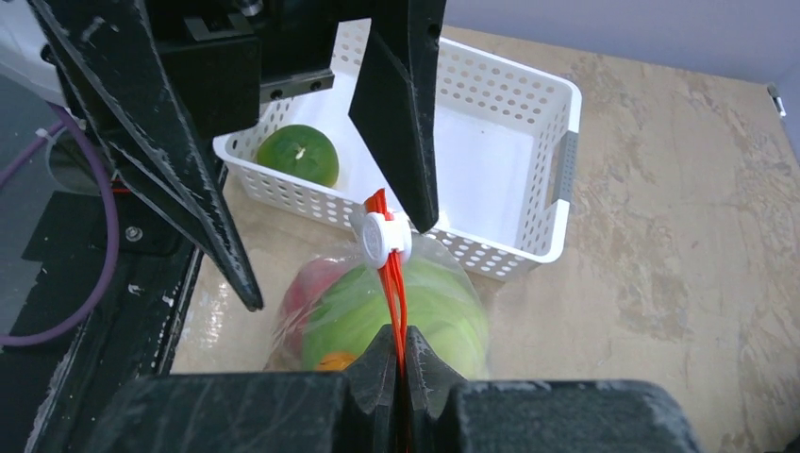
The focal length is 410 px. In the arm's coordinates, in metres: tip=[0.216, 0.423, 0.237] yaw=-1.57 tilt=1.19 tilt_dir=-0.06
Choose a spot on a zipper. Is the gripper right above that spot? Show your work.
Zipper: at (393, 293)
Where the gripper would land: (359, 388)
Offset right in the picture ≈ -0.007 m (measured parallel to the ground, though from here the point appears right of the landing spot)
Offset up in the picture ≈ 0.003 m
Picture right, in the arm's axes = (cos(yaw), sin(yaw)) = (cos(-1.57), sin(-1.57)) = (0.001, -1.000)
Picture up, in the arm's axes = (-sin(yaw), cos(yaw)) = (1.000, 0.001)
Move = offset right × picture right + offset up × picture up = -0.007 × (0.001, -1.000) + 0.003 × (1.000, 0.001) = (0.003, 0.007) m
Goal = tip + move = (0.216, 0.423) + (0.003, 0.007) = (0.219, 0.430) m
Length of the move = √(0.003² + 0.007²) = 0.008 m
Lined up (within 0.02 m)? 0.008 < 0.02, so yes
